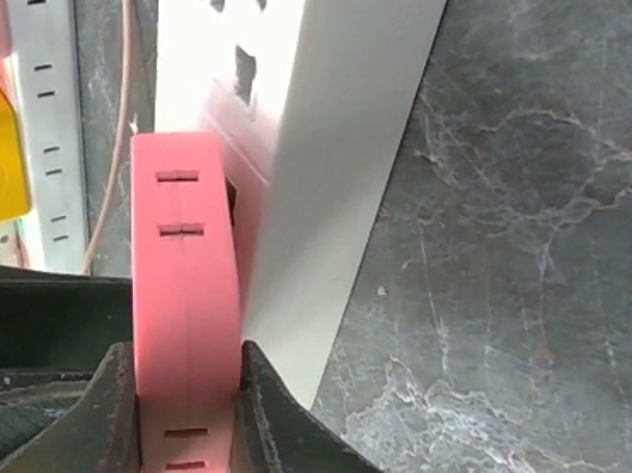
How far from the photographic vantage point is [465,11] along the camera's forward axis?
5.14 inches

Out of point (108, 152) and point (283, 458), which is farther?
point (108, 152)

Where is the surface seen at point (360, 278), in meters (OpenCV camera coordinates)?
(0.010, 0.010, 0.178)

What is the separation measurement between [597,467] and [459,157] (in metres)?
0.059

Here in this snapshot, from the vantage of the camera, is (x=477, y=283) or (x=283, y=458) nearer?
(x=283, y=458)

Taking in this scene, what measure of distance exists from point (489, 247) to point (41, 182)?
0.828 ft

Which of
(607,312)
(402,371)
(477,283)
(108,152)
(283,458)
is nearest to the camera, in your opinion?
(283,458)

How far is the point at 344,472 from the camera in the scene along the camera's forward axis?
0.083 meters

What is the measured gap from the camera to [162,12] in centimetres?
15.4

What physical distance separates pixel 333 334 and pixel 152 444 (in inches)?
2.89

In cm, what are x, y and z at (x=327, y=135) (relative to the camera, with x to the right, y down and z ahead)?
(0.2, -1.8, 13.7)

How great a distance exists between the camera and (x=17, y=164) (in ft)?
1.050

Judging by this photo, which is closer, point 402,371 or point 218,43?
point 218,43

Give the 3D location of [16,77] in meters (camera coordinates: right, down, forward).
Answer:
(-0.125, -0.067, 0.296)

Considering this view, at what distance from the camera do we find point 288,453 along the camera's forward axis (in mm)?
88

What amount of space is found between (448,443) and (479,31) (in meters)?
0.088

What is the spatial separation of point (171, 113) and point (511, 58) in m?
0.075

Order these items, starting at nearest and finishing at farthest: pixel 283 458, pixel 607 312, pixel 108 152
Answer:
1. pixel 283 458
2. pixel 607 312
3. pixel 108 152

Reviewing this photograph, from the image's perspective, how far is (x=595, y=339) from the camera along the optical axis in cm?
12.7

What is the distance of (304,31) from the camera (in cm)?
11.7

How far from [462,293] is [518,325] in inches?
0.53

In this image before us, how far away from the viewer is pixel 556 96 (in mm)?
121

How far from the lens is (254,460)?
3.83 inches
